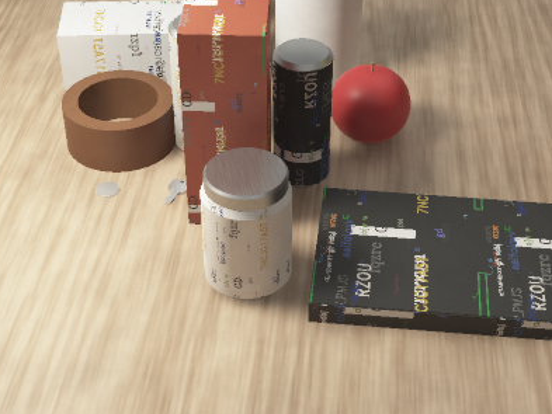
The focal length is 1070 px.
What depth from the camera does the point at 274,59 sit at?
3.030ft

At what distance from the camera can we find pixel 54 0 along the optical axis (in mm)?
1278

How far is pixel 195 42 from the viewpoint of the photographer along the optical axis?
836mm

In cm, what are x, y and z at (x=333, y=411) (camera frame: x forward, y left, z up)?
(78.6, -4.2, -15.0)

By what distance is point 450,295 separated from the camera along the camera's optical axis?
85.2 centimetres

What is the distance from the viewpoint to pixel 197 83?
0.859 meters

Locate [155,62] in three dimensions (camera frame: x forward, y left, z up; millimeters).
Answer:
(1108, 125, 150)

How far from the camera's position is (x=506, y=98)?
111.3 centimetres

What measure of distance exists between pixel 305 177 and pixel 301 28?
0.187 metres

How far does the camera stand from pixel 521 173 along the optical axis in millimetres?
1012

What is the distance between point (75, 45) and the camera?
3.578ft

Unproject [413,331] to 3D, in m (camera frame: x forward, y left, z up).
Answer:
(0.849, -0.110, -0.099)

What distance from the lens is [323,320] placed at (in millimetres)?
855

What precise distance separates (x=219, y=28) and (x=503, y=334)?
33.0 cm
